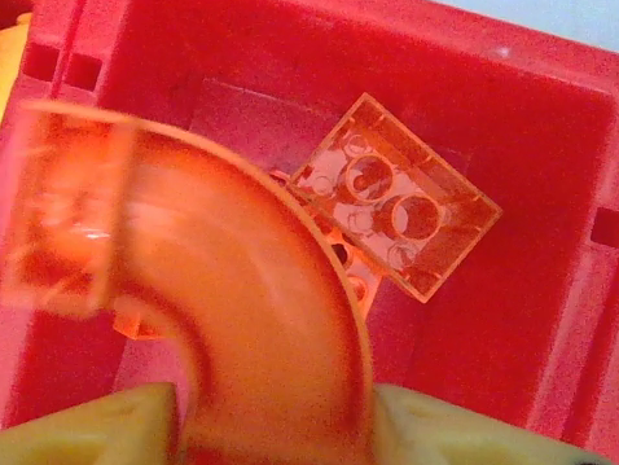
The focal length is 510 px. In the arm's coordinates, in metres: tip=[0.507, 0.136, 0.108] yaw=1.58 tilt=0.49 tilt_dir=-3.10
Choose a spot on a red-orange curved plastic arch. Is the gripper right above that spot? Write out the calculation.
Red-orange curved plastic arch: pixel (231, 266)
Where the gripper would land: (274, 408)
Offset right in the picture: about -0.006 m
Offset up in the picture: about 0.028 m
Picture right, in the arm's axes = (cos(yaw), sin(yaw)) = (cos(1.58), sin(1.58)) = (-0.009, 1.000)
Picture up, in the arm's axes = (-sin(yaw), cos(yaw)) = (-1.000, -0.009)
Move = offset right * picture right + offset up * picture up = -0.006 * (-0.009, 1.000) + 0.028 * (-1.000, -0.009) = (-0.028, -0.006) m
Goal = tip + move = (0.507, 0.136) + (-0.028, -0.006) = (0.479, 0.130) m
Length of the move = sqrt((-0.028)^2 + (-0.006)^2) = 0.029 m
Lined up (within 0.02 m)? 0.029 >= 0.02, so no
